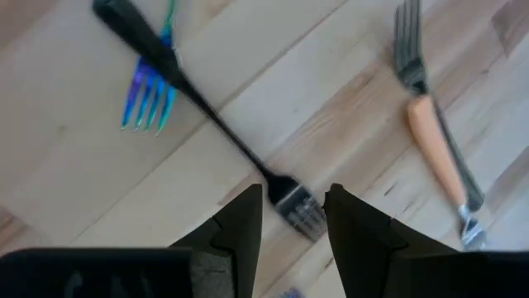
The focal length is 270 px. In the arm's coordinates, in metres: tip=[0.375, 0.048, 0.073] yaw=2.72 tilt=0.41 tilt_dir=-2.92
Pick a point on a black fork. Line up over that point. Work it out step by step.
Black fork: at (286, 191)
Going straight down, the gripper lands at: (247, 166)
Error right in the image ≈ 0.026 m
Error up in the image ≈ -0.019 m
Image right, in the arm's axes = (cos(yaw), sin(yaw)) = (cos(2.72), sin(2.72)) = (-0.912, 0.409)
Image up, in the arm's axes = (-sin(yaw), cos(yaw)) = (-0.409, -0.912)
Move = error right * image right + error up * image up = 0.026 * (-0.912, 0.409) + (-0.019) * (-0.409, -0.912) = (-0.016, 0.028) m
Target = tip + move = (0.375, 0.048) + (-0.016, 0.028) = (0.359, 0.076) m
Distance to move = sqrt((-0.016)^2 + 0.028^2) = 0.032 m
Already lined up (within 0.02 m)? 0.032 >= 0.02, so no
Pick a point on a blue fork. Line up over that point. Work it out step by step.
Blue fork: at (151, 79)
Going straight down, the gripper lands at: (247, 166)
Error right in the image ≈ -0.056 m
Error up in the image ≈ 0.052 m
Image right, in the arm's axes = (cos(yaw), sin(yaw)) = (cos(2.72), sin(2.72)) = (-0.912, 0.409)
Image up, in the arm's axes = (-sin(yaw), cos(yaw)) = (-0.409, -0.912)
Move = error right * image right + error up * image up = -0.056 * (-0.912, 0.409) + 0.052 * (-0.409, -0.912) = (0.030, -0.070) m
Target = tip + move = (0.375, 0.048) + (0.030, -0.070) = (0.405, -0.022) m
Distance to move = sqrt(0.030^2 + (-0.070)^2) = 0.076 m
Already lined up (within 0.02 m)? 0.076 >= 0.02, so no
